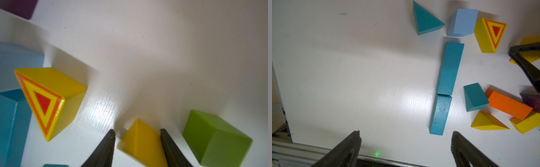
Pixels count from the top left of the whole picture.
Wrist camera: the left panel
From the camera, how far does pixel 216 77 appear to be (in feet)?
0.31

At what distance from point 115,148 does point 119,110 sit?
4.4 centimetres

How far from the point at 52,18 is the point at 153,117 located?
0.424 feet

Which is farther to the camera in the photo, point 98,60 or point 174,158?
point 98,60

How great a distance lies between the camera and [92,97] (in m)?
0.10

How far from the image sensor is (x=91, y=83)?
0.09m

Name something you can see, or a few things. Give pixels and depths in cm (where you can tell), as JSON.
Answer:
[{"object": "yellow wedge", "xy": [143, 144]}, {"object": "green cube", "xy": [214, 138], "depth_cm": 7.2}]

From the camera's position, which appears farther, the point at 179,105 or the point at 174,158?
the point at 179,105

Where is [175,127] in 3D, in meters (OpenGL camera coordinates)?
(0.043, -0.046, -0.102)

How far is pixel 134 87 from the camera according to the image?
0.311 ft

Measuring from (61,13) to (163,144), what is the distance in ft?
0.47

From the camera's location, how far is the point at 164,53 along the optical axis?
90mm

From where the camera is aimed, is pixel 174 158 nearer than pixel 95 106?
Yes

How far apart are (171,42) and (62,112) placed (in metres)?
0.11

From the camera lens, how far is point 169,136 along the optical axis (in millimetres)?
85

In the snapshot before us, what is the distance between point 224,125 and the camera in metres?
0.08

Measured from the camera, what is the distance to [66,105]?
7.4cm

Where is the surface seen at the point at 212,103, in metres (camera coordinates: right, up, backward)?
(0.080, -0.021, -0.098)
